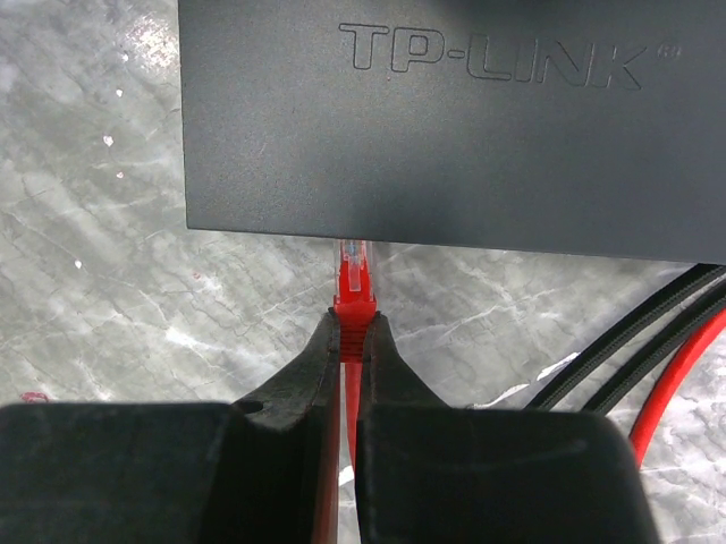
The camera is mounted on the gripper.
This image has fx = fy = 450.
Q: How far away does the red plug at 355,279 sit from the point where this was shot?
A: 5.4 in.
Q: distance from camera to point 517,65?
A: 4.4 in.
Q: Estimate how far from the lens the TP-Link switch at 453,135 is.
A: 4.6 in.
